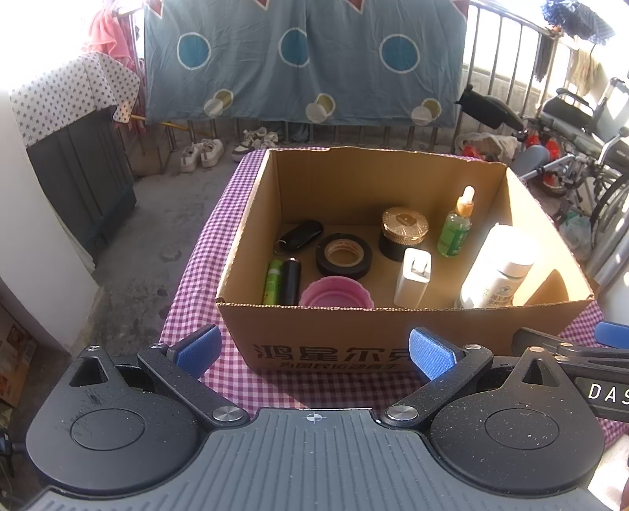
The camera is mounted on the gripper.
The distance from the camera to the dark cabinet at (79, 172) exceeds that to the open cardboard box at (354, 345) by 539 millimetres.
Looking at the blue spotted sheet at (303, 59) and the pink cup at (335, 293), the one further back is the blue spotted sheet.
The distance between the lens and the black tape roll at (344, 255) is 327 millimetres.
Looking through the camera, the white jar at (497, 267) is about 207 millimetres away.
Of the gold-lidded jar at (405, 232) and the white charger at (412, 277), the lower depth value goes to the white charger.
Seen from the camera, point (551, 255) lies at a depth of 217 millimetres.
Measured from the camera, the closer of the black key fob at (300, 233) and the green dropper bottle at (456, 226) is the green dropper bottle.
